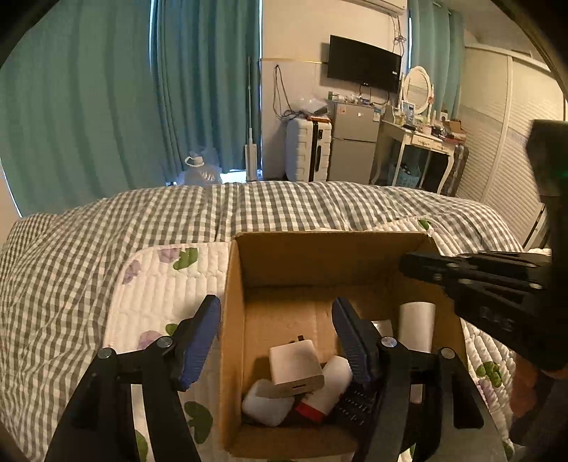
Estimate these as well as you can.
Q1. Can you see whether the box at (319, 262) or point (208, 167) is farther from the camera?
A1. point (208, 167)

Q2. Can you see whether point (232, 140) or point (221, 233) is farther from the camera?
A2. point (232, 140)

Q3. Can you see whether point (140, 100) or point (190, 116) is farther from the camera?
A3. point (190, 116)

Q4. Can you see whether point (221, 397) or point (254, 149) is farther from the camera?
A4. point (254, 149)

Q5. Checking: how far is point (221, 233) from the box at (319, 262) (centimetres)? Number only.
A5. 17

Q6. From point (232, 140), how far is point (221, 397) (centimetres)? Number only.
A6. 205

Q7. How long would a straight line from point (190, 116) to point (254, 149) be (centimetres)? Number only.
A7. 69

